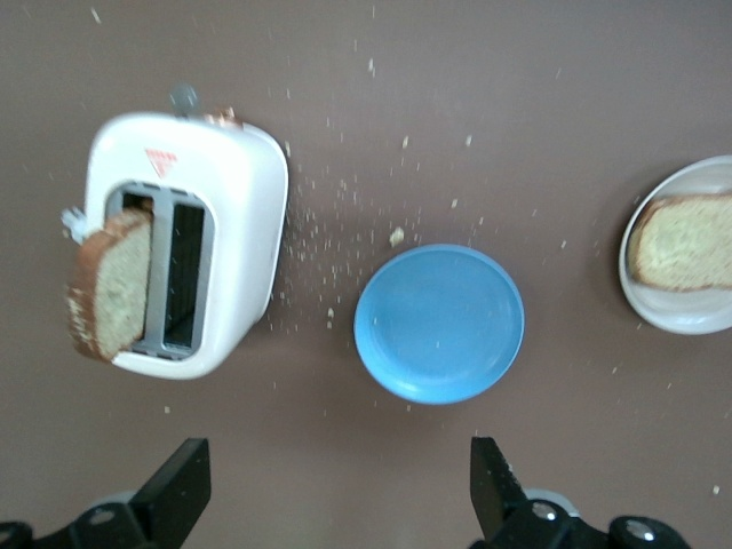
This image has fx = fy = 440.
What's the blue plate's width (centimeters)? 19.7
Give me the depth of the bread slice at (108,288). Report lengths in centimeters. 31.2
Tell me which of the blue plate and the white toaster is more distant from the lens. blue plate
